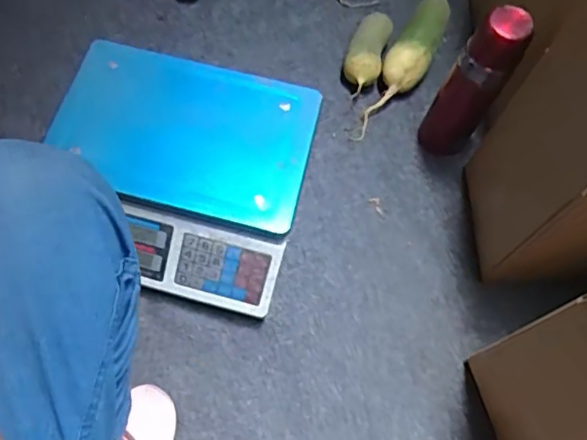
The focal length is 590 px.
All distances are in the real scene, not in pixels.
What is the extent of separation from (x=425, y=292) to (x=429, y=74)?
1.258 ft

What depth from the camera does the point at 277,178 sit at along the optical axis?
0.770 m

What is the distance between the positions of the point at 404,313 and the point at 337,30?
48.9 cm

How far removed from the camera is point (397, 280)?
810 millimetres

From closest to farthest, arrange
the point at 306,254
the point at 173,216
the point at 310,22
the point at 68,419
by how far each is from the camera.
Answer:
the point at 68,419 → the point at 173,216 → the point at 306,254 → the point at 310,22

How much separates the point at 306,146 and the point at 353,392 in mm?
318

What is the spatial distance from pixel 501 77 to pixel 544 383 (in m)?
0.380

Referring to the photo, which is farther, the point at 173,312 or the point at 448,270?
the point at 448,270

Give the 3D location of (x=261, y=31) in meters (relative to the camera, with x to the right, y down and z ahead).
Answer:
(-0.060, -0.339, 1.076)

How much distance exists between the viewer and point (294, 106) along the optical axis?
2.685 feet

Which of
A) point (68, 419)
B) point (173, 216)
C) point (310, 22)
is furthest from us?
point (310, 22)

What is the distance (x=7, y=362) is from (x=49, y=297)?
0.135 feet

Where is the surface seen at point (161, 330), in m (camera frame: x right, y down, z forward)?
(-0.170, 0.144, 0.747)

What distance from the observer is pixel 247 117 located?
816 millimetres

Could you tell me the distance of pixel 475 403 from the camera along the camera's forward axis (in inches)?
30.02

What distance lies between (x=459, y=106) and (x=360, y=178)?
0.165 m

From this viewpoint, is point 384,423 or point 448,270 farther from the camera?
point 448,270

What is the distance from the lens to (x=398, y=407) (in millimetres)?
747

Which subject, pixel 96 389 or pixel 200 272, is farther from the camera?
pixel 200 272

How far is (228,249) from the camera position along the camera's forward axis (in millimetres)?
720

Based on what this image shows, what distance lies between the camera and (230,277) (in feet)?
2.403

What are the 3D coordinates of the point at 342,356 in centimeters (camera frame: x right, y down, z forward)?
(6.2, 17.4, 76.2)

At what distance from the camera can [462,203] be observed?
89.9 cm
